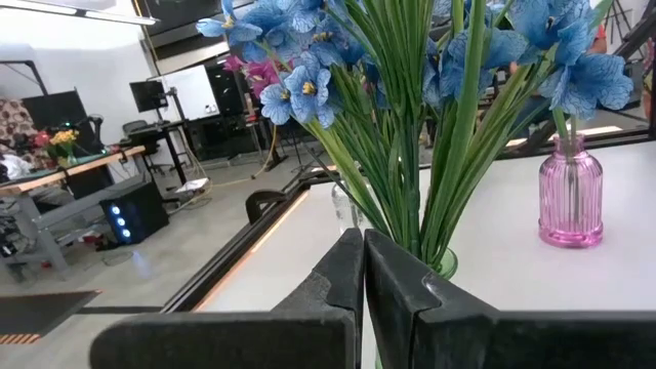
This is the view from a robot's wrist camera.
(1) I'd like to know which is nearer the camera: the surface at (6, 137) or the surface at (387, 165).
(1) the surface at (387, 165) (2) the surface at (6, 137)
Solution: 1
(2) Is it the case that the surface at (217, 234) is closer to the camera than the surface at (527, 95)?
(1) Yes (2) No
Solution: 2
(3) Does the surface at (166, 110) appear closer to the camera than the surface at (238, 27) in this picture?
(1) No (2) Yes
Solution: 1
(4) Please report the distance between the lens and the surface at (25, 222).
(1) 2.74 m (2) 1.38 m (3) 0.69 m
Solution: 1
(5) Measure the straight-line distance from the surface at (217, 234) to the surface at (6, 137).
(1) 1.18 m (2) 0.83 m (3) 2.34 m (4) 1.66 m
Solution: 3
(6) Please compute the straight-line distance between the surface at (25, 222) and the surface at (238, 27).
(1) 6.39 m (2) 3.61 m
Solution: 2
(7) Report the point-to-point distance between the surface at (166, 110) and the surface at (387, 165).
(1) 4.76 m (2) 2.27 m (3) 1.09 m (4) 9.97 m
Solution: 1
